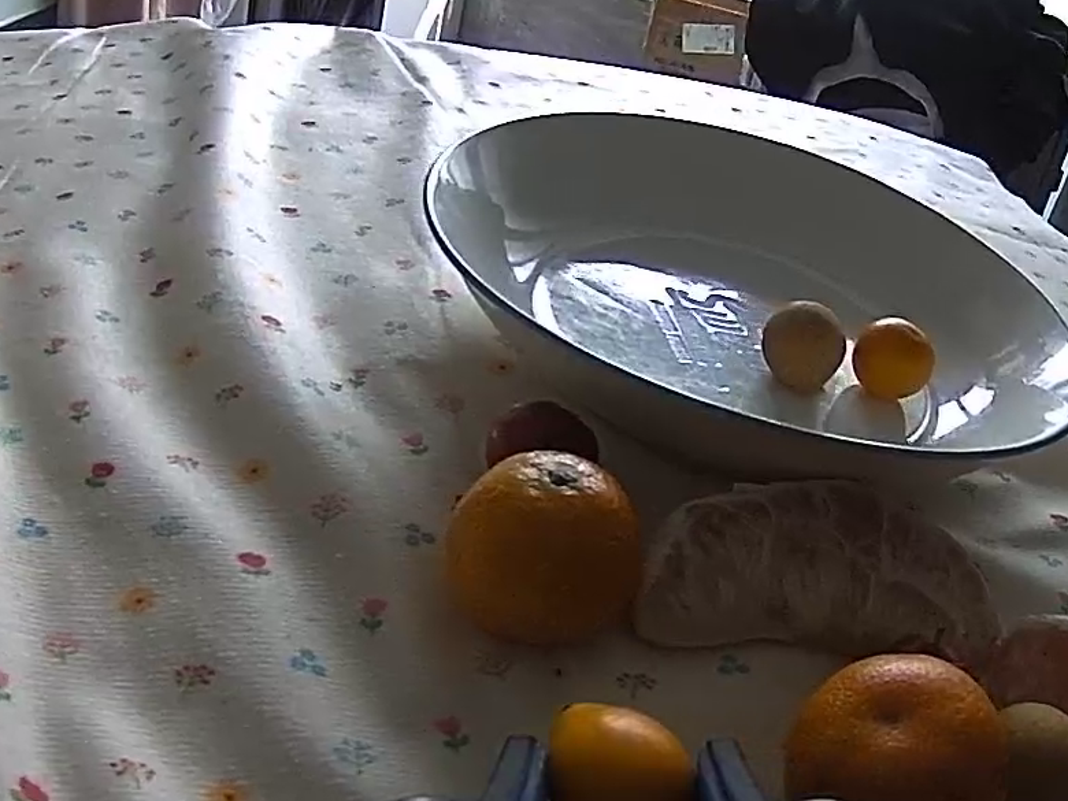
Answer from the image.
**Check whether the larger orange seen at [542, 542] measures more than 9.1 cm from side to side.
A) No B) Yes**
A

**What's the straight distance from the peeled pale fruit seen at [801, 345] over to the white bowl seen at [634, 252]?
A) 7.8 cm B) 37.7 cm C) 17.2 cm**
A

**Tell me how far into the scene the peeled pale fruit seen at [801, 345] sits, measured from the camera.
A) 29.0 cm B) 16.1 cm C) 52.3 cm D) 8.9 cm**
A

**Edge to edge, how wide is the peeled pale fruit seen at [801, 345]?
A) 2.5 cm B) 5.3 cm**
A

